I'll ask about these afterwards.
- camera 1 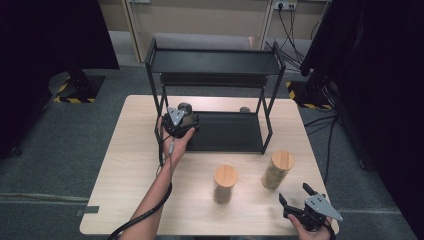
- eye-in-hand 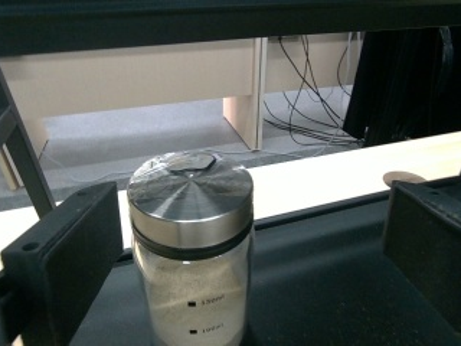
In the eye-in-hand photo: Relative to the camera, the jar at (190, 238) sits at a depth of 11.7 centimetres.
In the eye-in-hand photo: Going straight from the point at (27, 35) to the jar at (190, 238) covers 12.1 centimetres.
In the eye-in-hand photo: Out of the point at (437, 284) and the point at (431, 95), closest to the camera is the point at (437, 284).
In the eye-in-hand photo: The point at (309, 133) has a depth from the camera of 192.7 centimetres.
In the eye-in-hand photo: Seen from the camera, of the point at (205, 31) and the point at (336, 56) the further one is the point at (336, 56).
